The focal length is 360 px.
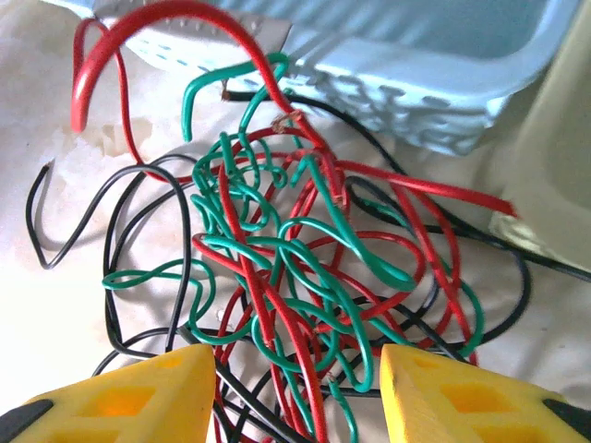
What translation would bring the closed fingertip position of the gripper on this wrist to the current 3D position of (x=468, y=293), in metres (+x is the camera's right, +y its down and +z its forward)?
(0.066, -0.009, 0.045)

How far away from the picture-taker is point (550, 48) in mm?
79

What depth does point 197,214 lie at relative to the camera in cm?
19.8

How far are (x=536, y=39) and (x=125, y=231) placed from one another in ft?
0.67

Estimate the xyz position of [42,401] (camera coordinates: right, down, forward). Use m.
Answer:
(-0.044, 0.031, 0.063)

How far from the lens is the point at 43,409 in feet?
0.20

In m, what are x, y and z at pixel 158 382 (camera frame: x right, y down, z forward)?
(-0.027, 0.031, 0.070)

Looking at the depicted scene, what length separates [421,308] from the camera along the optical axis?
5.62 inches

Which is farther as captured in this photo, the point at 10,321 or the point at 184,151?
the point at 10,321

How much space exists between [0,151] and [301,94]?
23.8 cm

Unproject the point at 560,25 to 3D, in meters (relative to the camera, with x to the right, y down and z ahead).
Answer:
(0.058, -0.044, 0.079)

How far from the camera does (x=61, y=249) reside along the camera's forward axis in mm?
226

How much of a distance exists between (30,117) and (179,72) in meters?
0.13

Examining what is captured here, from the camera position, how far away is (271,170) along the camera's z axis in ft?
0.58

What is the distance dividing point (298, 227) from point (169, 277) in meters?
0.08

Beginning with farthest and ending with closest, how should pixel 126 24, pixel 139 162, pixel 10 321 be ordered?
pixel 10 321 → pixel 139 162 → pixel 126 24

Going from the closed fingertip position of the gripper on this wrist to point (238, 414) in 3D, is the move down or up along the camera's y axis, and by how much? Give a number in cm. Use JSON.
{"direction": "down", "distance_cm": 5.4}

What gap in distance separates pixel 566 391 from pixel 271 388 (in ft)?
0.39

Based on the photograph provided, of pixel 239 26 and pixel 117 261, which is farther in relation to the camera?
pixel 117 261

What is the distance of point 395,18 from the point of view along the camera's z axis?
17.8 cm

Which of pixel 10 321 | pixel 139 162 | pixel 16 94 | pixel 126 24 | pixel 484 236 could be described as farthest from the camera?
pixel 16 94

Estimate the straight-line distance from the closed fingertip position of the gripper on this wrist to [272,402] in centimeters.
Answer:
8.9

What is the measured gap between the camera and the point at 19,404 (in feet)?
0.71

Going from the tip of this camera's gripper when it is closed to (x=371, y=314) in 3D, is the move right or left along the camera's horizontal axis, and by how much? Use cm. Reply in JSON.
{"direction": "right", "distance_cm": 2.6}

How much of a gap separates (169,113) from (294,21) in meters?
0.09

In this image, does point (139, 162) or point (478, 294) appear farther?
point (139, 162)

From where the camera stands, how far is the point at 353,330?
0.432 feet
